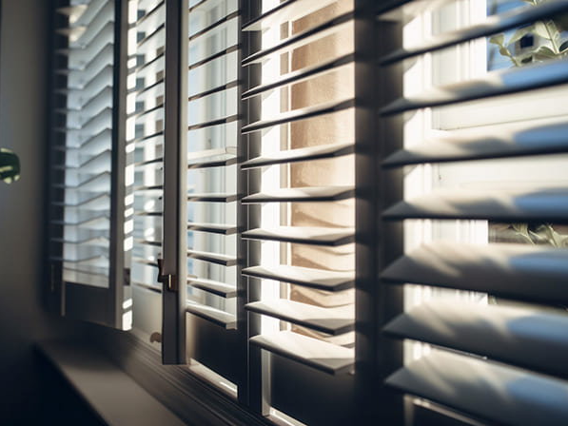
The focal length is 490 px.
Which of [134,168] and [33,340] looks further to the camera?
[33,340]

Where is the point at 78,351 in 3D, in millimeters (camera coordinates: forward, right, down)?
(1702, -712, 480)

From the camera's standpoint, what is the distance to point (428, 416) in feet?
1.92

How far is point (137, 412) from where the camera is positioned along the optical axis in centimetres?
113

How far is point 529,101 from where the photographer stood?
62 centimetres

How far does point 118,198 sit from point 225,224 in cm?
39

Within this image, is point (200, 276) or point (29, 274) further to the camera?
point (29, 274)

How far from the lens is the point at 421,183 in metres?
0.61

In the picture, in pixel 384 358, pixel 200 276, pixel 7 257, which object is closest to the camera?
pixel 384 358

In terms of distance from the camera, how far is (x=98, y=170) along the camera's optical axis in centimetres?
150

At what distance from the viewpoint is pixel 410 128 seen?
59 cm

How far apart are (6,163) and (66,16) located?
0.66 meters

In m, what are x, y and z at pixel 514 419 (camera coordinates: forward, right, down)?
(0.43, 0.20, 0.18)

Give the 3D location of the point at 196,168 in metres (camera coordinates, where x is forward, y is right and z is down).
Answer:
(0.99, -0.18, -0.09)

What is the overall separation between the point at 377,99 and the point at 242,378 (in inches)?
22.4

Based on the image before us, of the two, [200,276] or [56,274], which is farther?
[56,274]

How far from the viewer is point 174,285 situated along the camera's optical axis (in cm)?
94

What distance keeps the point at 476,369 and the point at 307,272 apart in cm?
28

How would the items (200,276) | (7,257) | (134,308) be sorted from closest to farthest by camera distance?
(200,276) → (134,308) → (7,257)

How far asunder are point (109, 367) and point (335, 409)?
1.00 meters

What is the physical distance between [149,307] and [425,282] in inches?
41.7

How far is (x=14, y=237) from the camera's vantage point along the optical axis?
5.98 ft

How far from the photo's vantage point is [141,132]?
1.62 meters
